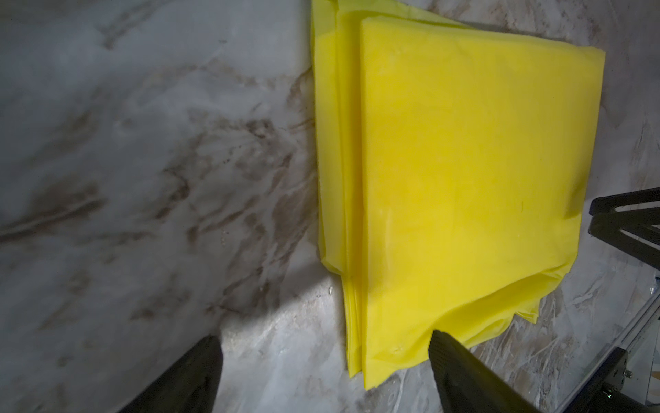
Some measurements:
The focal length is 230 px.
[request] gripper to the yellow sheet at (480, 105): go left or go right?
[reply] right
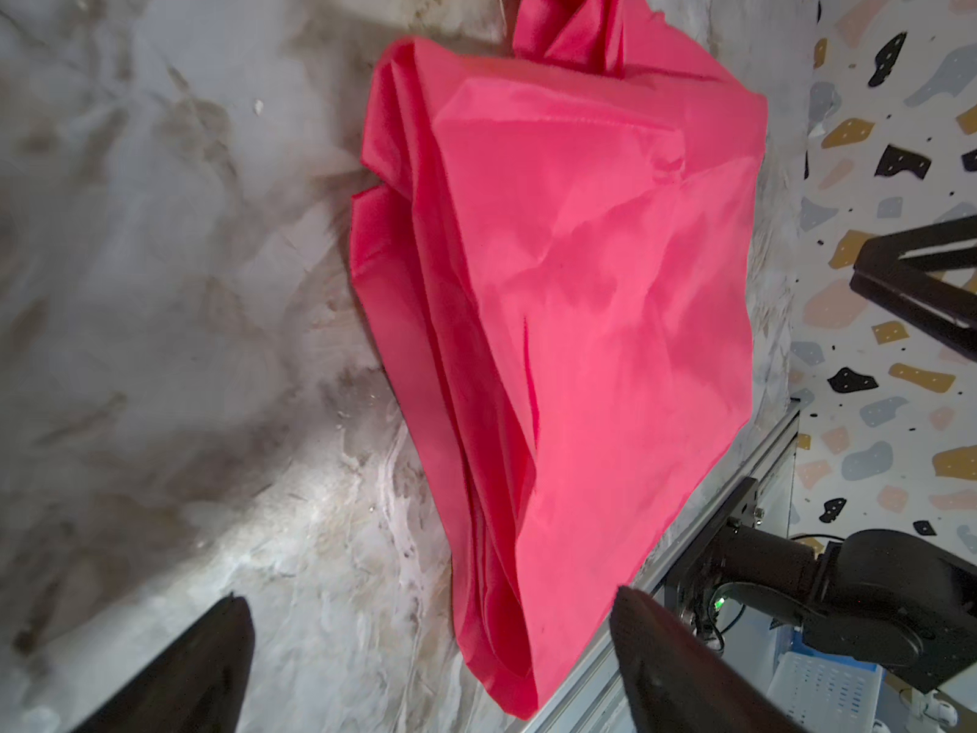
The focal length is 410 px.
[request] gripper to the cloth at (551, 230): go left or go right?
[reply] right
